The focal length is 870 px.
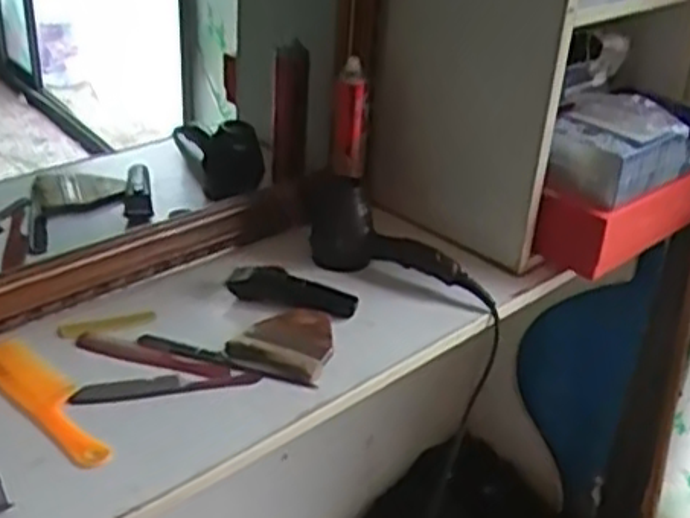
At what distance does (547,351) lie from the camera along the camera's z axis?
1707 millimetres

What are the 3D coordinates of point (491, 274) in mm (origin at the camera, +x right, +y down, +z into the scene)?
(201, 22, 1191)

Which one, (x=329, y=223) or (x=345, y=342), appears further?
(x=329, y=223)

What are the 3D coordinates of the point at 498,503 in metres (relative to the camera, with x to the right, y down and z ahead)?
(0.318, 0.506, 1.793)

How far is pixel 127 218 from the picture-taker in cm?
126.5

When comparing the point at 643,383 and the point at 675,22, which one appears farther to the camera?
the point at 643,383

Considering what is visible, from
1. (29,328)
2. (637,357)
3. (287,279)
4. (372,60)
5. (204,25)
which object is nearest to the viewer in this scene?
(29,328)

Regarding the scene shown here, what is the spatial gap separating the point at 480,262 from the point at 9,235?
639mm

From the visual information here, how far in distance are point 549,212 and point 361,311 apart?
12.16 inches

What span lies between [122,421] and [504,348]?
0.974 meters

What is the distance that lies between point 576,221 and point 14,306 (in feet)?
2.430

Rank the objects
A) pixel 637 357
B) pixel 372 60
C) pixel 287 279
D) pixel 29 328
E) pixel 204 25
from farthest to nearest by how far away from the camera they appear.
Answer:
pixel 204 25
pixel 637 357
pixel 372 60
pixel 287 279
pixel 29 328

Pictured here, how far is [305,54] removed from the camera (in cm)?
130.5

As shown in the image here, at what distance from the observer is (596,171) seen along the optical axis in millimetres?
1187

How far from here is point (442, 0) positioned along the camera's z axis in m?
1.300

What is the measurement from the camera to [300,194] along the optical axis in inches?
47.19

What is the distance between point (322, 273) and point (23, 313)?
1.210 ft

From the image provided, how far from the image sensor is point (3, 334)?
980 millimetres

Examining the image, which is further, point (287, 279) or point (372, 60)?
point (372, 60)

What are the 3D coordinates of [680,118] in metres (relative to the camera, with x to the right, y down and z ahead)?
(0.482, -0.203, 1.239)

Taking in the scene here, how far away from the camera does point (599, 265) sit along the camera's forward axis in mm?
1205

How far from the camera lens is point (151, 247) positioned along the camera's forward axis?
42.45 inches

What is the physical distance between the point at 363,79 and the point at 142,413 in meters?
0.533
